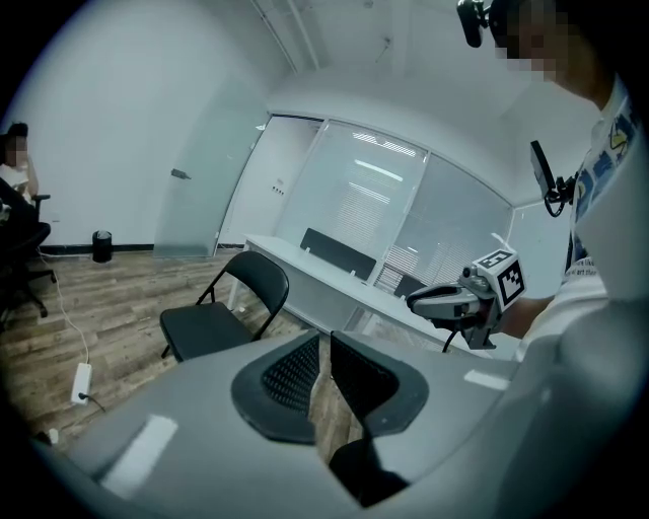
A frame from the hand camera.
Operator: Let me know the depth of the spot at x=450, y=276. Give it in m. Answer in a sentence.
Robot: From where the picture was taken, the spot at x=450, y=276 is about 1.331 m away.
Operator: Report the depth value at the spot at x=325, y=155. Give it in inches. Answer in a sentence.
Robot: In camera coordinates, the spot at x=325, y=155 has a depth of 62.2 in.
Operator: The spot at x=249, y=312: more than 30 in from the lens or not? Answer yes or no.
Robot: yes
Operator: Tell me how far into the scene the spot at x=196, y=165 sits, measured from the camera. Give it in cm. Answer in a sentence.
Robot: The spot at x=196, y=165 has a depth from the camera of 130.1 cm.
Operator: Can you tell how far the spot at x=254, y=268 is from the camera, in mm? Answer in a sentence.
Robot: The spot at x=254, y=268 appears at a camera distance of 788 mm.
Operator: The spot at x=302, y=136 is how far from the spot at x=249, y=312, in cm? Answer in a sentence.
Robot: The distance from the spot at x=249, y=312 to the spot at x=302, y=136 is 371.3 cm.
